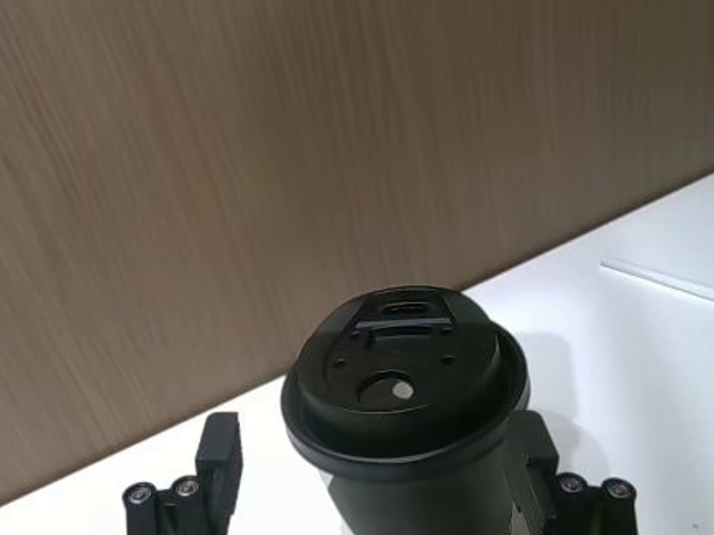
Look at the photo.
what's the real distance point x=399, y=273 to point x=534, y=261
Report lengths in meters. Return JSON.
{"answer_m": 0.103}

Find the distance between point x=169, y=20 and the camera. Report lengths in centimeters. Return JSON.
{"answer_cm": 31.7}

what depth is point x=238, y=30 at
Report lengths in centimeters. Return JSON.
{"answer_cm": 33.4}

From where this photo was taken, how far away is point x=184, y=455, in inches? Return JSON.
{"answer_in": 14.4}

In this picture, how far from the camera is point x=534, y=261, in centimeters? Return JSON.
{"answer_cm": 46.2}

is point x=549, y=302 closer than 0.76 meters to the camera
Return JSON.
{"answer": true}

